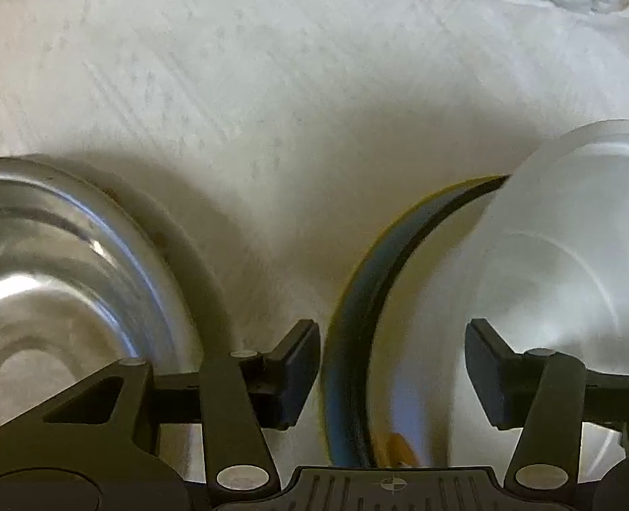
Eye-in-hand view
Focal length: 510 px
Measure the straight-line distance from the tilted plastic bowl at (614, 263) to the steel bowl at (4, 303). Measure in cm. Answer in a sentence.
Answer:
The Euclidean distance from the tilted plastic bowl at (614, 263) to the steel bowl at (4, 303) measures 24.6cm.
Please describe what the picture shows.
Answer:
A black two-fingered gripper is positioned above a pale cloth-covered surface, with a shiny metal bowl on the left and a translucent whitish bowl overlapping a dish with a blue and yellow rim on the right.
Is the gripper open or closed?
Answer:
Open
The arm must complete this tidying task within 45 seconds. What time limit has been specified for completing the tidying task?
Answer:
45 seconds
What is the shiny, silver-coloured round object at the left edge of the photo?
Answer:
A metal bowl
